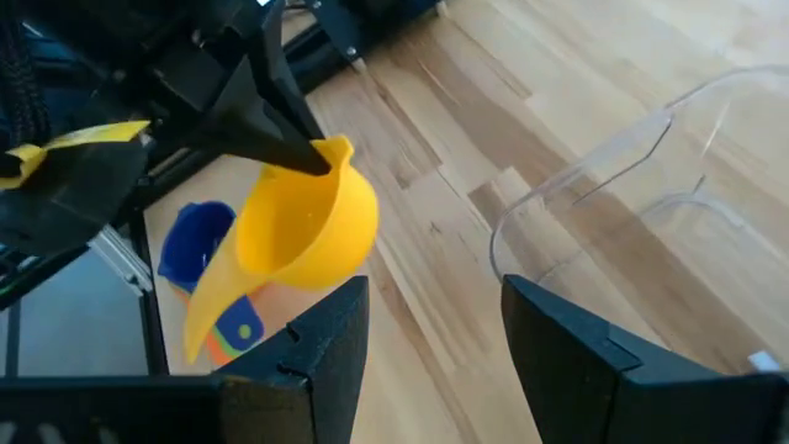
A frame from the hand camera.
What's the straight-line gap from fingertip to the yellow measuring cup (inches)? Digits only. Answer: 3.0
